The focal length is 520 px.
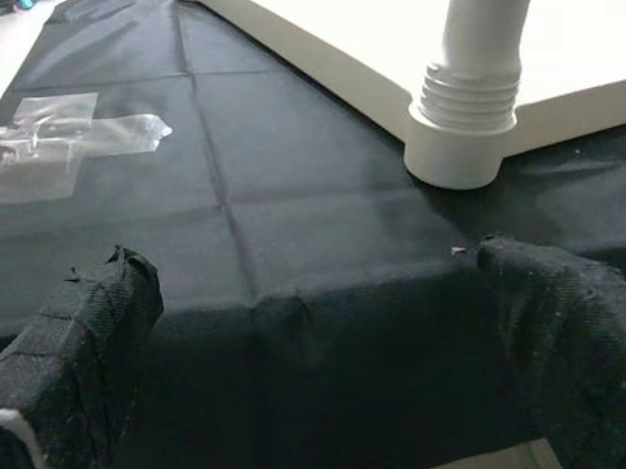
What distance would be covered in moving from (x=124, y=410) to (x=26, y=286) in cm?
16.3

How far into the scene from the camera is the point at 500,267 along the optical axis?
9.8 centimetres

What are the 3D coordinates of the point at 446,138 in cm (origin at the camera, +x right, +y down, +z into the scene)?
(7.0, -5.1, 27.8)

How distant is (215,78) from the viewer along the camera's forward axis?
1.403 feet

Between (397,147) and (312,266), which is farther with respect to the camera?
(397,147)

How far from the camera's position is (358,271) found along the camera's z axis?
23.6 centimetres

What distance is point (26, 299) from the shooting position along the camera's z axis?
0.693ft

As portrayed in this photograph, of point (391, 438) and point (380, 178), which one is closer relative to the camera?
point (391, 438)

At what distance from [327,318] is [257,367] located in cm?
3.6

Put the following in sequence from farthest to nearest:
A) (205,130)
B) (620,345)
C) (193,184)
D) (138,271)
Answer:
(205,130) → (193,184) → (138,271) → (620,345)

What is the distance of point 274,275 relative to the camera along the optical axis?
0.232 meters

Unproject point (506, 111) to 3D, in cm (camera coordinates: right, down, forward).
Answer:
(10.0, -6.3, 27.2)

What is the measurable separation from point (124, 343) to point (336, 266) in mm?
162

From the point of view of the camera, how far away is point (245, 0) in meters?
0.509

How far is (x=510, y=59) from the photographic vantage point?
25.6cm

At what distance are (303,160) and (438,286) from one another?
125 millimetres

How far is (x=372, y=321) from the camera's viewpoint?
229mm

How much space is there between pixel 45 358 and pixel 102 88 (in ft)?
1.266

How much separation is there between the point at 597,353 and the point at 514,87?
222 mm

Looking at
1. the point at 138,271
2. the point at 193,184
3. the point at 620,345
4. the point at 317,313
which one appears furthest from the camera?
the point at 193,184

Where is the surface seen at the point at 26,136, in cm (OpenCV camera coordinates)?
(-19.0, -6.5, 33.1)

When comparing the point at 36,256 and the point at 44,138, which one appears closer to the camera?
the point at 36,256

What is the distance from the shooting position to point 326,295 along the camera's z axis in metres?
0.225
